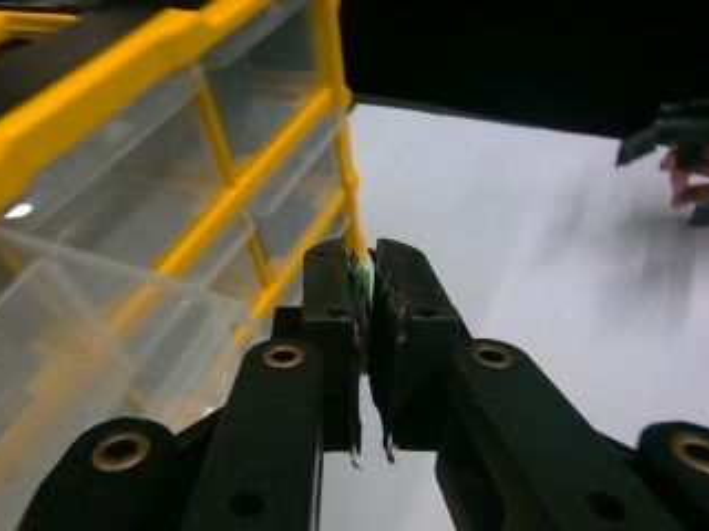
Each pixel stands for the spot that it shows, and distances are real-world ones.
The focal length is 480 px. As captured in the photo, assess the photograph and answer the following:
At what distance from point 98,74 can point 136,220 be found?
2.67 inches

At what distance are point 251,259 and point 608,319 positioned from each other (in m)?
0.331

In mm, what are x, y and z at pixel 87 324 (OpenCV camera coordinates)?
(-97, 21, 167)

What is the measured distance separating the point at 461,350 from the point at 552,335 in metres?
0.407

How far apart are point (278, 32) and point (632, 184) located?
45.9cm

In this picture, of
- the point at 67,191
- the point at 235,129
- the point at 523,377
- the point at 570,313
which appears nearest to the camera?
the point at 523,377

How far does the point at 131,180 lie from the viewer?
0.213 metres

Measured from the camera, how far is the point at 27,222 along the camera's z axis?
160 mm

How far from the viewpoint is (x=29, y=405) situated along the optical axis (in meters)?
0.151

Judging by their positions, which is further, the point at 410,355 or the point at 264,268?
the point at 264,268

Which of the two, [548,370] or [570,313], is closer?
[548,370]

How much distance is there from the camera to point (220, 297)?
0.126m

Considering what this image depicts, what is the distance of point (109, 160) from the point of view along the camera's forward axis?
7.29 inches

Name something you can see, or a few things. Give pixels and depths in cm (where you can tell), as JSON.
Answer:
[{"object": "clear drawer", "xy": [12, 366]}, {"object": "yellow-framed organizer", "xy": [122, 142], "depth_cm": 19.0}]

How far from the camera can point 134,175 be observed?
213 mm

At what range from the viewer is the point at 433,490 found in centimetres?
36.4

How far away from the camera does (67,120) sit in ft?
0.552

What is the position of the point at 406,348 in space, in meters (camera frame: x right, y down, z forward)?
(0.008, 0.014, 0.080)
